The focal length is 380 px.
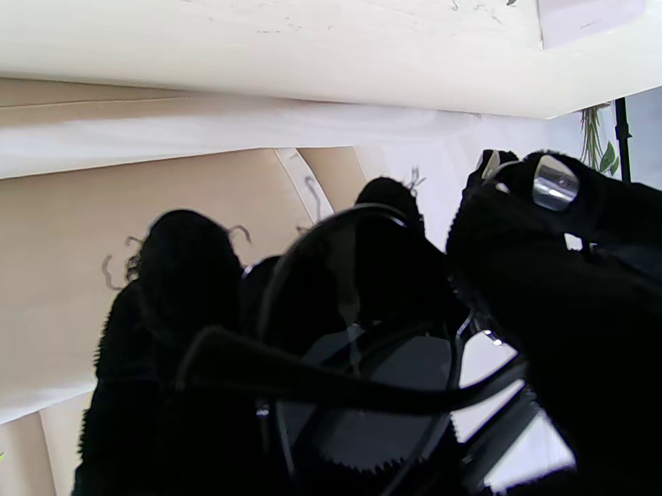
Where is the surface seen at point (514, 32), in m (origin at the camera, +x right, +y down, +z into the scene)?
(0.195, -0.229, 0.391)

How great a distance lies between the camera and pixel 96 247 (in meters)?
0.37

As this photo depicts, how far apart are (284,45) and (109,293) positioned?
0.965 feet

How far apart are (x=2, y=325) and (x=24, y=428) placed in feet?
0.30

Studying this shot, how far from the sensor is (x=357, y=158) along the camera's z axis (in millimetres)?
548

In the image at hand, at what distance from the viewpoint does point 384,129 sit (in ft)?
1.92

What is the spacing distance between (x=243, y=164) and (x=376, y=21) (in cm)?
21.4

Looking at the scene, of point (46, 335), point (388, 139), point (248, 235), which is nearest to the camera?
point (46, 335)

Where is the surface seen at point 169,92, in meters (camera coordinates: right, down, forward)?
(-0.178, -0.173, 0.422)

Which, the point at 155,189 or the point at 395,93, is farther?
the point at 395,93

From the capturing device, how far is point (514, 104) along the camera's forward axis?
2.195ft

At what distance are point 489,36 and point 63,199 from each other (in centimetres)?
46.4

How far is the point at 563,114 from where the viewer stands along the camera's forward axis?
78.5cm

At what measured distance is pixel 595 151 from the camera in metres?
0.86

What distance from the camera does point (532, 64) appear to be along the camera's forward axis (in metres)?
0.49

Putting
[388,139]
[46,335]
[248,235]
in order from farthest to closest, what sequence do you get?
[388,139] > [248,235] > [46,335]

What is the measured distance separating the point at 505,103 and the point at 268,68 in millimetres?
461

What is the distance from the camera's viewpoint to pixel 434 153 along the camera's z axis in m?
0.63

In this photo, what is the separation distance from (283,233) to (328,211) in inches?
2.89

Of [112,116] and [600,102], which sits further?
[600,102]

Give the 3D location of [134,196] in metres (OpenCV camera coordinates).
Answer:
(-0.203, -0.053, 0.396)

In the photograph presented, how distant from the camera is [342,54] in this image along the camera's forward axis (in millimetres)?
399
